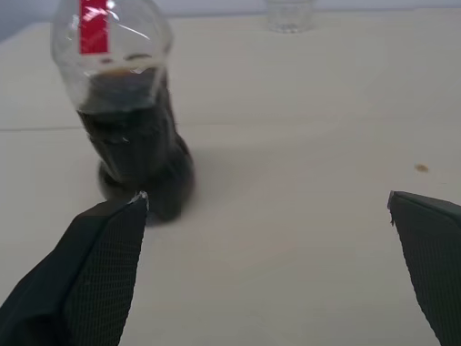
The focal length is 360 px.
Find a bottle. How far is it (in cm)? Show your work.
Position in the image: (110, 32)
Edges: (67, 92), (167, 76)
Span in the image = √((167 - 67)² + (92 - 76)²) = 101 px
Physical span ≈ 5.2 cm
Distance from the camera = focal length · physical span / span in the image = 360 · 5.2 / 101 = 18.5 cm
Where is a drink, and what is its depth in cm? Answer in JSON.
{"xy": [126, 117], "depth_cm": 18.5}
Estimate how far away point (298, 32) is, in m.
0.492
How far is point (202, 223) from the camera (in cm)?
22.1
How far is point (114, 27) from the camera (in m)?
0.170
